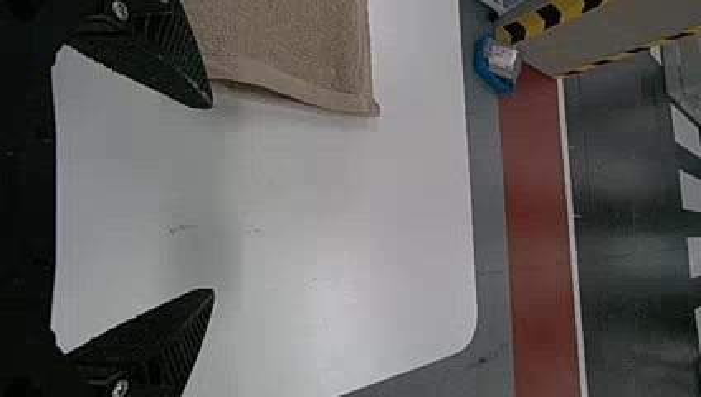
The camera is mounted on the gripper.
point (10, 144) distance from viewpoint: 0.1 metres
closest between point (591, 181) and point (673, 85): point (591, 181)
distance camera to point (548, 199): 2.4 metres
proximity winner point (591, 257) vs point (356, 200): point (356, 200)
